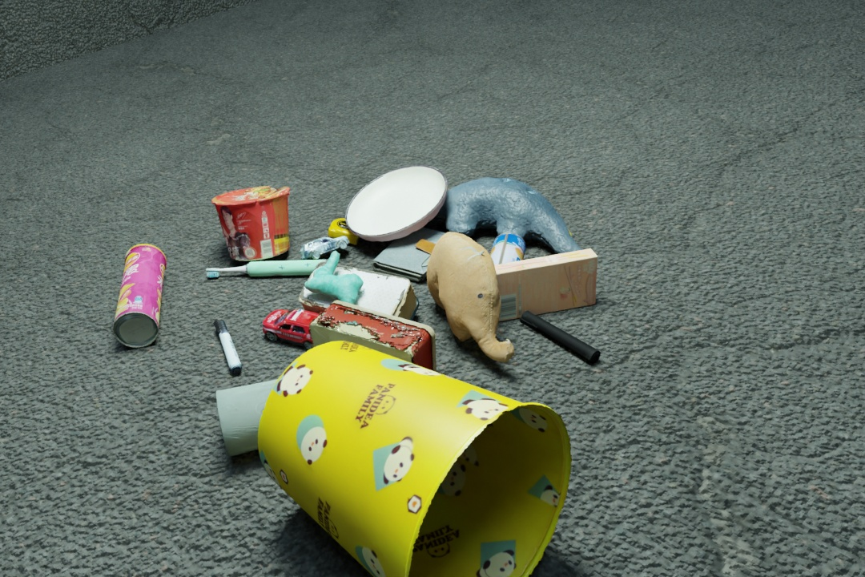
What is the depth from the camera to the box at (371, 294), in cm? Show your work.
Edges: (300, 291), (417, 301)
Actual size across the view ≈ 17.7 cm
Apparent size = √((417 − 300)² + (301 − 291)²) = 117 px
Focal length ≈ 730 px
Distance = focal length × actual size / apparent size = 730 × 17.7 / 117 = 110.4 cm
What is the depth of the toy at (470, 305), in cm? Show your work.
Edges: (462, 233), (493, 360)
Actual size across the view ≈ 18.4 cm
Apparent size = √((493 − 462)² + (360 − 233)²) = 131 px
Distance = focal length × actual size / apparent size = 730 × 18.4 / 131 = 102.5 cm
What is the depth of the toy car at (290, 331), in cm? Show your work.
Edges: (262, 323), (310, 333)
Actual size across the view ≈ 7.4 cm
Apparent size = √((310 − 262)² + (333 − 323)²) = 49 px
Distance = focal length × actual size / apparent size = 730 × 7.4 / 49 = 110.2 cm
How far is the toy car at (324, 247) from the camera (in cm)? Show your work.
Edges: (301, 255), (347, 238)
Actual size across the view ≈ 8.7 cm
Apparent size = √((347 − 301)² + (255 − 238)²) = 49 px
Distance = focal length × actual size / apparent size = 730 × 8.7 / 49 = 129.6 cm
